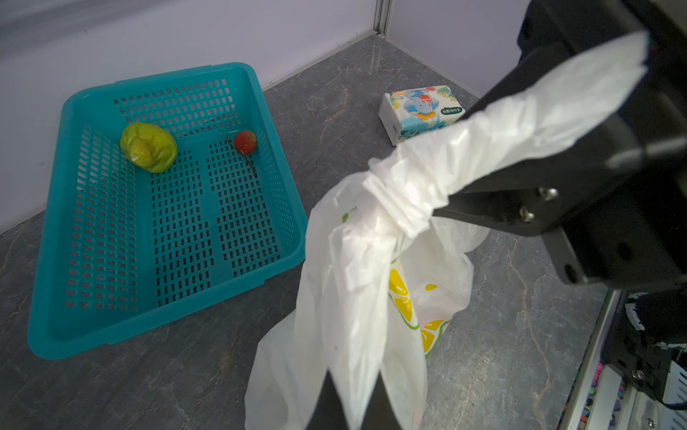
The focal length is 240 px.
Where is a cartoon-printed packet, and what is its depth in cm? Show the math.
Position in the image: (416, 111)
Edges: (382, 122), (453, 95)
Size in pixels = sqrt((453 - 382)^2 + (122 - 95)^2) = 76 px
Real size: about 14.4 cm
Depth = focal length * real size / size in pixels = 240 * 14.4 / 76 = 45.5 cm
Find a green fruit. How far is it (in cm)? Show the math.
Position in the image: (146, 144)
Edges: (138, 166), (159, 127)
Size in pixels = sqrt((159 - 138)^2 + (166 - 127)^2) = 44 px
Real size: about 7.1 cm
Depth = focal length * real size / size in pixels = 240 * 7.1 / 44 = 38.7 cm
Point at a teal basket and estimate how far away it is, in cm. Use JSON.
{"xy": [156, 245], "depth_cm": 36.2}
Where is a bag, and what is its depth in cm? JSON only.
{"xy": [351, 308], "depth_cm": 6.6}
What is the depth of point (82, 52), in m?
0.334
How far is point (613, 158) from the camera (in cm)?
6.2
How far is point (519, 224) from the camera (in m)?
0.107
